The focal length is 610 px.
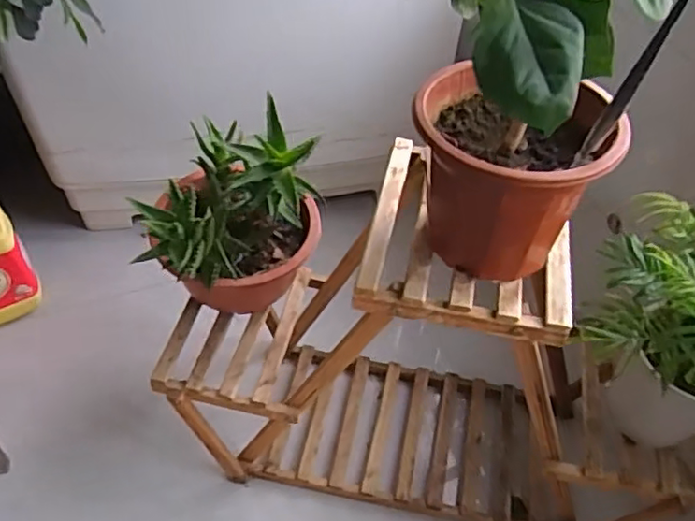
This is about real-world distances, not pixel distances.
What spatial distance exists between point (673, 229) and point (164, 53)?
881 mm

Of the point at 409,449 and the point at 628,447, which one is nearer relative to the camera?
the point at 628,447

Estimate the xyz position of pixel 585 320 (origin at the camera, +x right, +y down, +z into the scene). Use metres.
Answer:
(0.252, 0.064, 0.648)

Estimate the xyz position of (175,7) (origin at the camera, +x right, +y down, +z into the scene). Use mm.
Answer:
(-297, -437, 1050)

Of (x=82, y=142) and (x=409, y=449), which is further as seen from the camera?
(x=82, y=142)

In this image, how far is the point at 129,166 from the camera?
118.2cm

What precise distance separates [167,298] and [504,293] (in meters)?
0.814

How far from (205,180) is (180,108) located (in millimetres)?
345

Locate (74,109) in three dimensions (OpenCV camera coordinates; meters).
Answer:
(-0.503, -0.277, 1.114)

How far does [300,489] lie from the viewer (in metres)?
0.993

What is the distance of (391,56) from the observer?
3.751 ft

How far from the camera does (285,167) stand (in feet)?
2.408

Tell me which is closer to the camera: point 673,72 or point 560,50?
point 560,50

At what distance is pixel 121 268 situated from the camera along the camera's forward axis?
4.193 feet

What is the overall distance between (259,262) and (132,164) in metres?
0.488

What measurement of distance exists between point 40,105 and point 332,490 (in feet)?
2.777

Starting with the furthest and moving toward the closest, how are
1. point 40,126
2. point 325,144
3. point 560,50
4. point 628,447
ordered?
1. point 325,144
2. point 40,126
3. point 628,447
4. point 560,50

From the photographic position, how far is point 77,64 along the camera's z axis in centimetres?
108.1

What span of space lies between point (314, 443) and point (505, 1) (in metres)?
0.785

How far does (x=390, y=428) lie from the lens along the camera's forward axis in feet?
3.492

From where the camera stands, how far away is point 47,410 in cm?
106.2

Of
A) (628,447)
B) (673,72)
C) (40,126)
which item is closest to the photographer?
(628,447)

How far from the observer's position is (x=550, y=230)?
1.918ft
